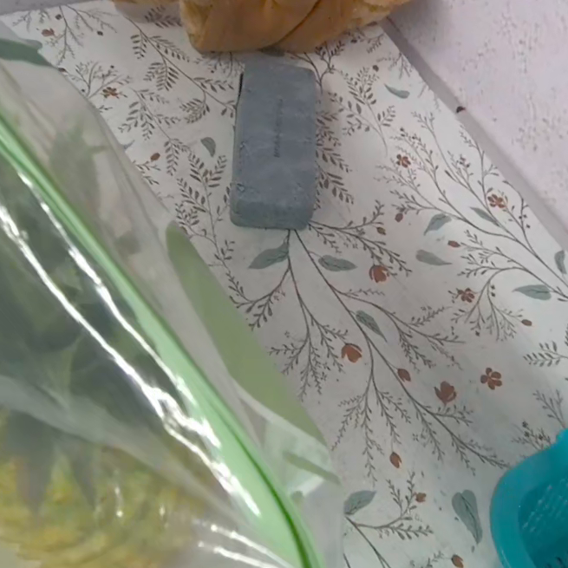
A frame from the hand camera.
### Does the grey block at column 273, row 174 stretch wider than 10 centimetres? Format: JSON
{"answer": false}

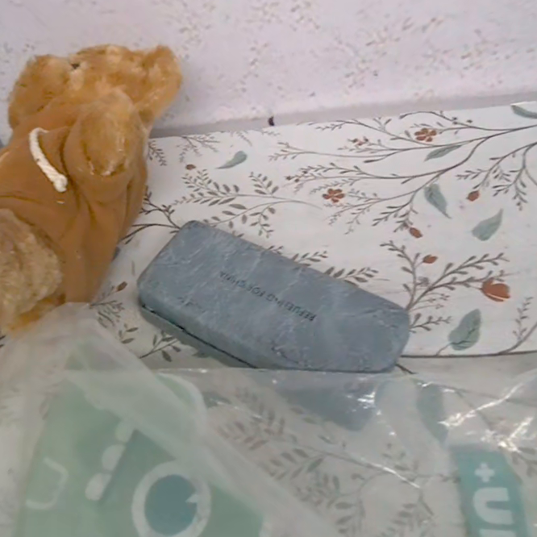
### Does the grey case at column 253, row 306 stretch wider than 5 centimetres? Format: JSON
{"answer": true}

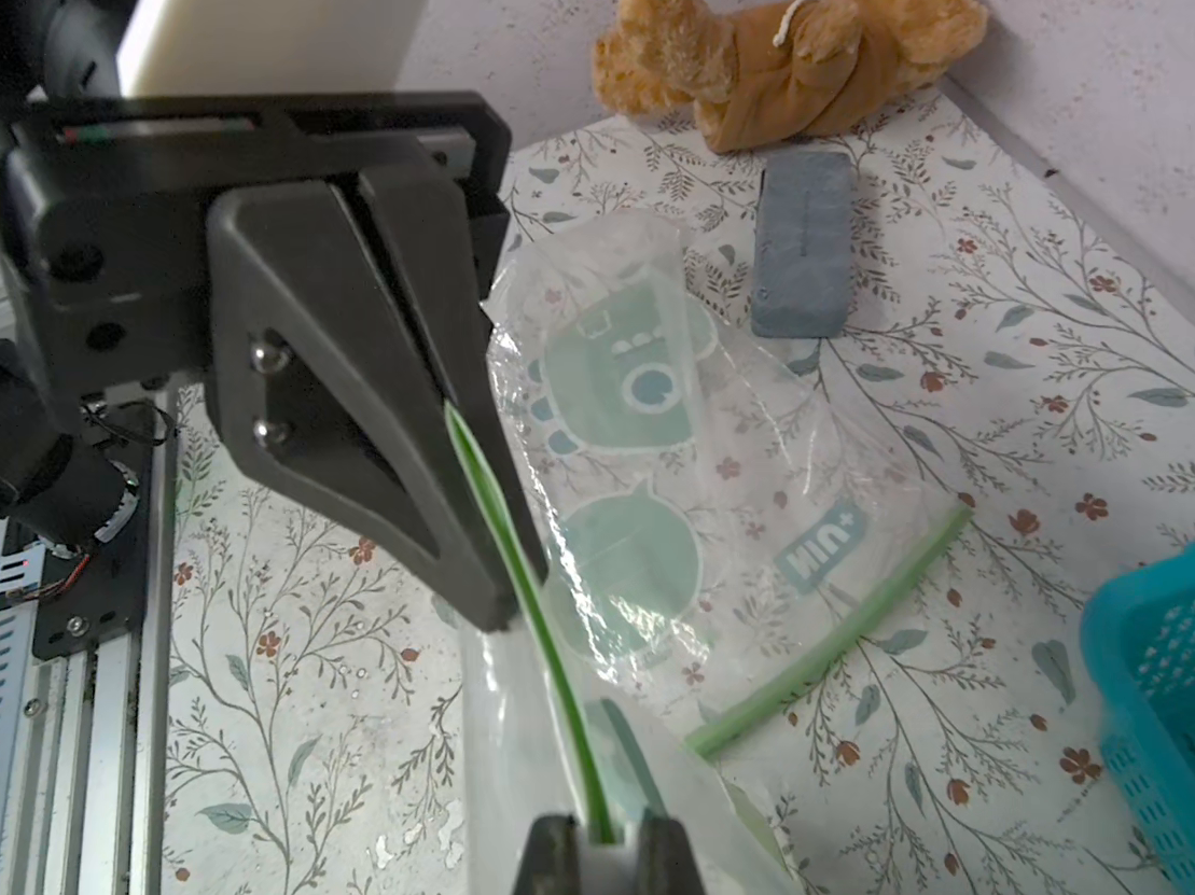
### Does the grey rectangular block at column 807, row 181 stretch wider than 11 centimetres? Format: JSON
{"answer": false}

